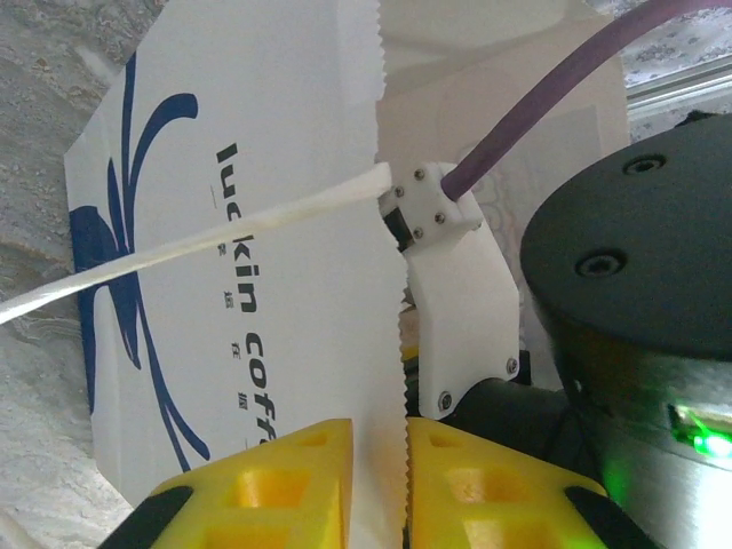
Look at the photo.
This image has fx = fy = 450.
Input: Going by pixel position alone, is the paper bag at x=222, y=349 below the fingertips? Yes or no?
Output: No.
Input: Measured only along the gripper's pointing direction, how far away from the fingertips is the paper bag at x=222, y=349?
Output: Something like 4.4 centimetres.
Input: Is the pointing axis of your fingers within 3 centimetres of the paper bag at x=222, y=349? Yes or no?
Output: No.
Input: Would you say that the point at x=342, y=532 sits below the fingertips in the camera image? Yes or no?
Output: Yes.
